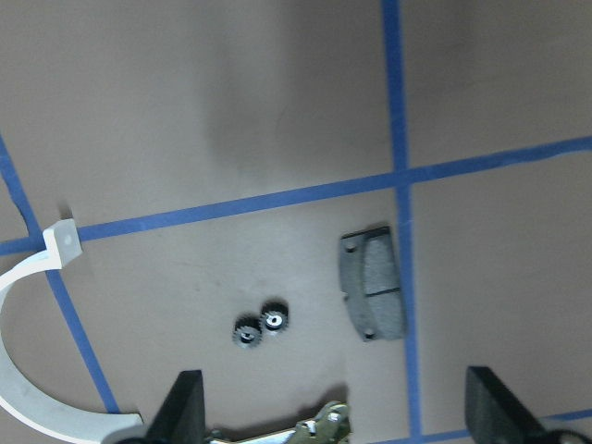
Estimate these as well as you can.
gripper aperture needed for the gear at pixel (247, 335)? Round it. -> About 2 cm.
